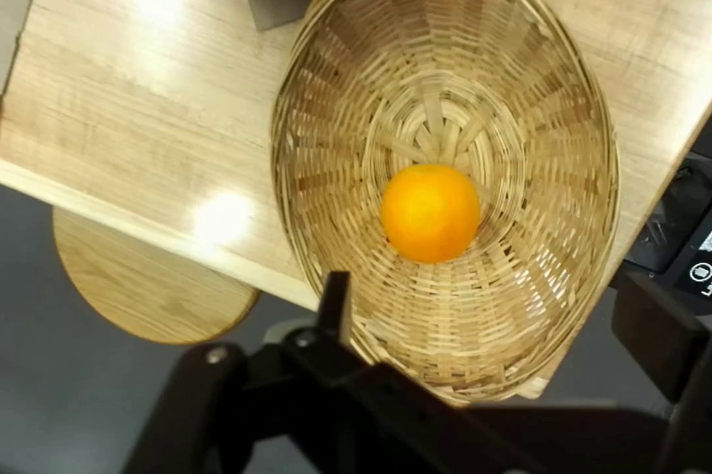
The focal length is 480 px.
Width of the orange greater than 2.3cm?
Yep
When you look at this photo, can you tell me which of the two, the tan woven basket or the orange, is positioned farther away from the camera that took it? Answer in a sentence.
Given the tan woven basket and the orange, the farther one from the lens is the tan woven basket.
